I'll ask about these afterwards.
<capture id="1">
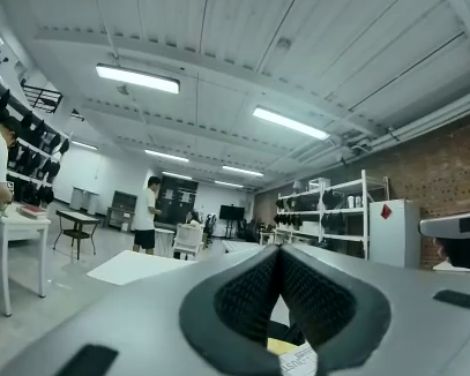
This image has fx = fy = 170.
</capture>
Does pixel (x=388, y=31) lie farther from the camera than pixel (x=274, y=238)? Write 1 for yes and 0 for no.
0

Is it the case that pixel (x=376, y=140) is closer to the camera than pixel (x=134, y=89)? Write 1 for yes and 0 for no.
1

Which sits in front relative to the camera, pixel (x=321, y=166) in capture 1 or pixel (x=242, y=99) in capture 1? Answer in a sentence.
In the depth comparison of pixel (x=321, y=166) in capture 1 and pixel (x=242, y=99) in capture 1, the closer one is pixel (x=242, y=99) in capture 1.

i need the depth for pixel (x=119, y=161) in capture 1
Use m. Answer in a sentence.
Relative to the camera, pixel (x=119, y=161) in capture 1 sits at a depth of 5.18 meters.

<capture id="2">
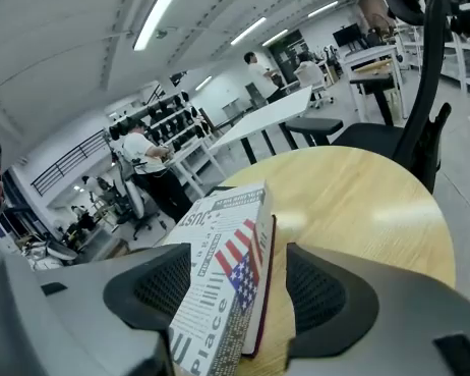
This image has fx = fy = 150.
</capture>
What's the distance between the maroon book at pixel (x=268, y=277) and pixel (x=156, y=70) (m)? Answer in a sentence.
The vector from the maroon book at pixel (x=268, y=277) to pixel (x=156, y=70) has a length of 4.80 meters.

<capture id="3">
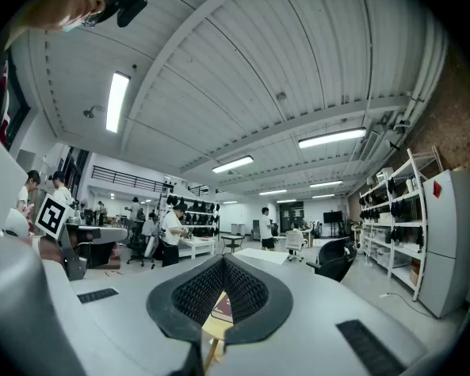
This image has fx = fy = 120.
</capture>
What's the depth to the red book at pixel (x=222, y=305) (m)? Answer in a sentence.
Relative to the camera, the red book at pixel (x=222, y=305) sits at a depth of 0.47 meters.

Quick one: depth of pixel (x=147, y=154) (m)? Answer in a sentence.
Pixel (x=147, y=154) has a depth from the camera of 2.92 meters.

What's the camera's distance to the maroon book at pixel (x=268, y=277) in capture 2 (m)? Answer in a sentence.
The distance from the camera to the maroon book at pixel (x=268, y=277) in capture 2 comes out to 0.21 meters.

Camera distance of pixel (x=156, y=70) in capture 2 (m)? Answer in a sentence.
The range from the camera to pixel (x=156, y=70) in capture 2 is 3.11 meters.

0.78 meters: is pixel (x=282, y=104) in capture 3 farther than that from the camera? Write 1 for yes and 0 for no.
1

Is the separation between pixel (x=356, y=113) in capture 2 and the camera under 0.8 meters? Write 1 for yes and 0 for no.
0

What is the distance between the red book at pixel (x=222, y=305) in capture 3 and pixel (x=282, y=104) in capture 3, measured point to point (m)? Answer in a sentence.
Measured in 3D, the distance from the red book at pixel (x=222, y=305) in capture 3 to pixel (x=282, y=104) in capture 3 is 2.39 meters.

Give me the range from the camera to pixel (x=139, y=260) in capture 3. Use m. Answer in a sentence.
Pixel (x=139, y=260) in capture 3 appears at a camera distance of 2.23 meters.

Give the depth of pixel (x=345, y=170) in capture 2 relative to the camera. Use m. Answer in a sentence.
Looking through the camera, pixel (x=345, y=170) in capture 2 is about 0.27 meters away.

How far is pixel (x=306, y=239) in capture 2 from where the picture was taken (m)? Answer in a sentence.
The image puts pixel (x=306, y=239) in capture 2 at a depth of 0.22 meters.

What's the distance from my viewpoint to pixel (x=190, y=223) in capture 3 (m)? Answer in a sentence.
The estimated depth of pixel (x=190, y=223) in capture 3 from the camera is 3.41 meters.

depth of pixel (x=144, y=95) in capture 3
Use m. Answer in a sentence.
Measured from the camera, pixel (x=144, y=95) in capture 3 is 1.17 meters away.

